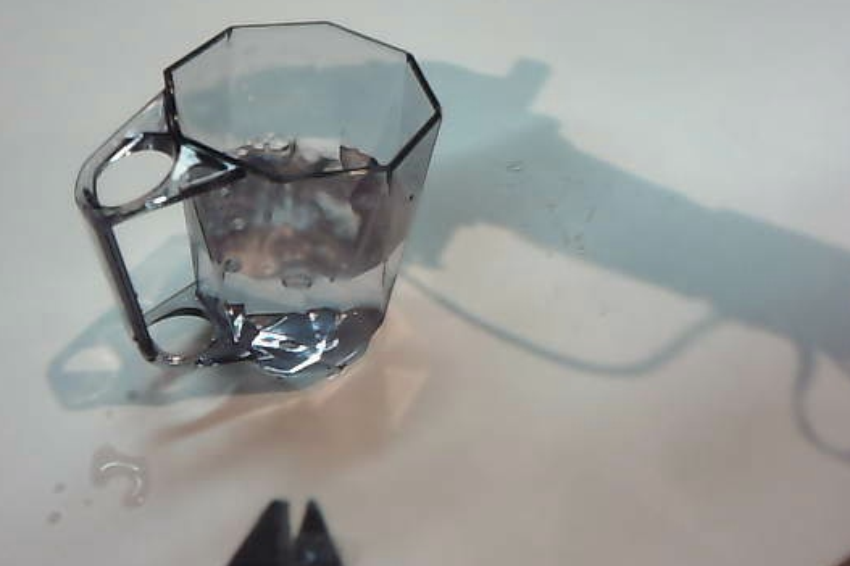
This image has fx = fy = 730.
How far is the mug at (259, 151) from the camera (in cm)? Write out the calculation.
Real span ≈ 12.1 cm
Opposite edges: (196, 363), (298, 23)
Span in pixels = √((298 − 196)² + (363 − 23)²) = 355 px
Distance from the camera = focal length × real span ÷ span in pixels = 730 × 12.1 ÷ 355 = 24.9 cm
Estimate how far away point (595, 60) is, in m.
0.435
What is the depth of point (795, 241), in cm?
34.1
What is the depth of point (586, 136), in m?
0.382
